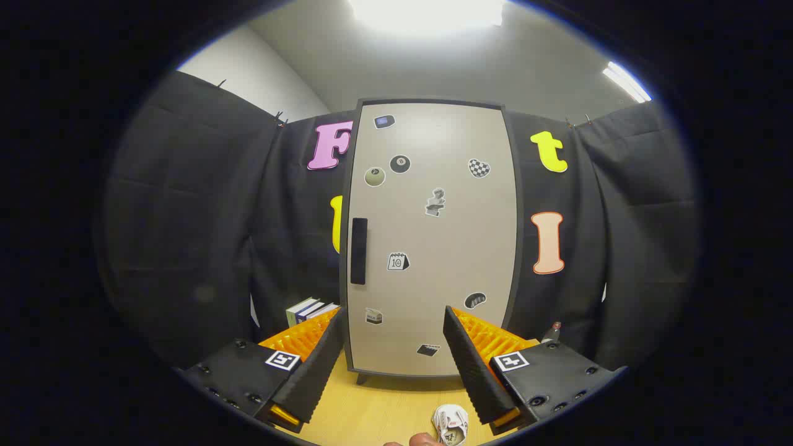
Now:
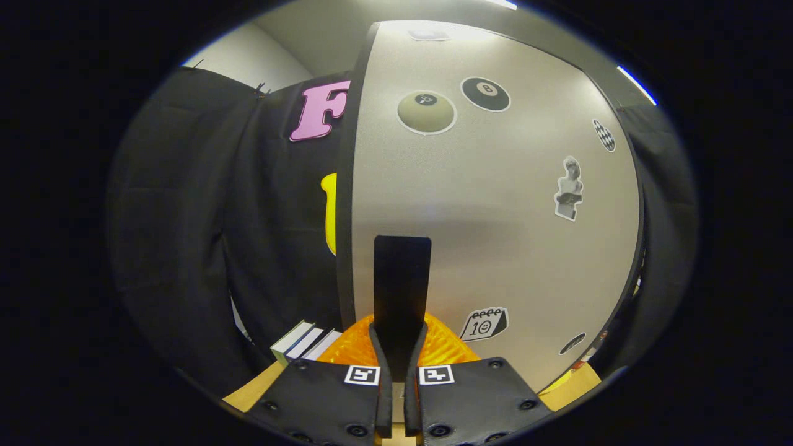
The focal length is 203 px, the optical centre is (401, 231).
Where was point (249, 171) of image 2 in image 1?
[275, 188]
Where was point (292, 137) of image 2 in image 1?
[309, 166]
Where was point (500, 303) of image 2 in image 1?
[402, 250]
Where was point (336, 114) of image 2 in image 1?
[341, 150]
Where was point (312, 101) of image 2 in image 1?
[323, 137]
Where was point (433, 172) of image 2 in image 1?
[373, 199]
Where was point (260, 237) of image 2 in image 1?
[282, 239]
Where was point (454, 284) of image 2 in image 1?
[380, 239]
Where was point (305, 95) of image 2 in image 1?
[318, 131]
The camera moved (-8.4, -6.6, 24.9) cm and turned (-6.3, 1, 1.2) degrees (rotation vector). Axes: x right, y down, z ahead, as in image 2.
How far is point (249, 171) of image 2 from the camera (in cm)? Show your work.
Match in image 1: (275, 188)
Lens distortion: too large to triangulate
Depth by eye ≈ 60.1 cm
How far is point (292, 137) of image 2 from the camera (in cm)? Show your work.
Match in image 1: (309, 166)
Lens distortion: too large to triangulate
Depth by eye ≈ 59.9 cm
